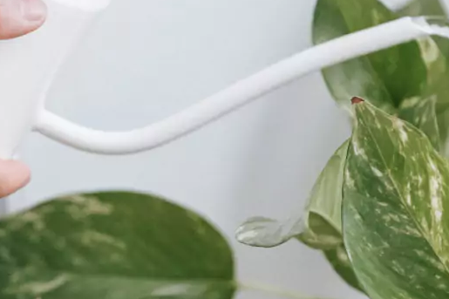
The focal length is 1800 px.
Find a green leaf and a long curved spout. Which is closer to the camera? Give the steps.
Green leaf: at (85, 261), depth ≈ 79.8 cm
Long curved spout: at (231, 93), depth ≈ 71.8 cm
Depths: 71.8 < 79.8
Closer to the camera: long curved spout
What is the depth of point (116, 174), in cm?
88.7
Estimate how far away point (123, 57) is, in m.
0.87
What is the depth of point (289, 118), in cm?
95.8
